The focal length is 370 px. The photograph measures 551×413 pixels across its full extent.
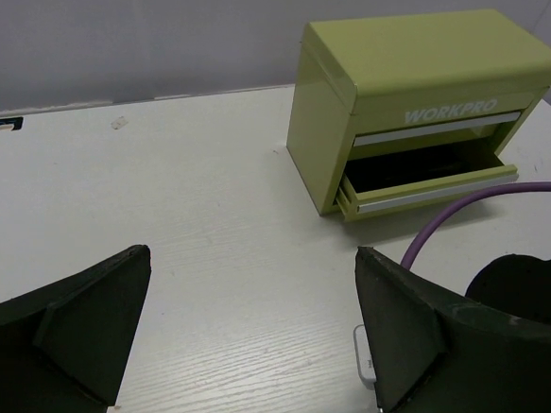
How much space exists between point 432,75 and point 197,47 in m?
0.417

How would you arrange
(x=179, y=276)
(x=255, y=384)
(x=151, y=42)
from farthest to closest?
(x=151, y=42) > (x=179, y=276) > (x=255, y=384)

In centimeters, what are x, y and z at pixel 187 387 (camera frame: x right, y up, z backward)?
(-9.0, -18.5, -37.3)

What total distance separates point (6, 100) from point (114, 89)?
0.180 metres

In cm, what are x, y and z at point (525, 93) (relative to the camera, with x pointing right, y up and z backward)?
(30.2, 13.7, -45.5)

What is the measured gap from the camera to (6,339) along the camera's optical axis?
0.218 feet

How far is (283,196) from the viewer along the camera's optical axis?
54.5cm

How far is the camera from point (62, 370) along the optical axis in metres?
0.085

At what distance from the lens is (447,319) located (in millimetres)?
76

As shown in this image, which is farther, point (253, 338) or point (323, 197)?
point (323, 197)

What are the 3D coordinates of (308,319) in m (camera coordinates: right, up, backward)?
(0.038, -0.132, -0.430)

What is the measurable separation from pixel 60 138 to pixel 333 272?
0.469 meters

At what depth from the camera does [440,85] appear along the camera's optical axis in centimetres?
40.2

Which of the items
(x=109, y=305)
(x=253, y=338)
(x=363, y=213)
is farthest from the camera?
(x=363, y=213)

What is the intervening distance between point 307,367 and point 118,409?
0.642ft

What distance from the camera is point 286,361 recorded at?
39.8 cm

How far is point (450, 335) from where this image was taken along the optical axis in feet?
0.239

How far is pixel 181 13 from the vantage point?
59.6 centimetres

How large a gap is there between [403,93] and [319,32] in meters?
0.124

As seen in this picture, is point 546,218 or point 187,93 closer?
point 546,218

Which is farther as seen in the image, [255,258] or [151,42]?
[151,42]

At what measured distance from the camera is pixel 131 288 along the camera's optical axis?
0.128m

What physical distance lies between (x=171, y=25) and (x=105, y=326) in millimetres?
612
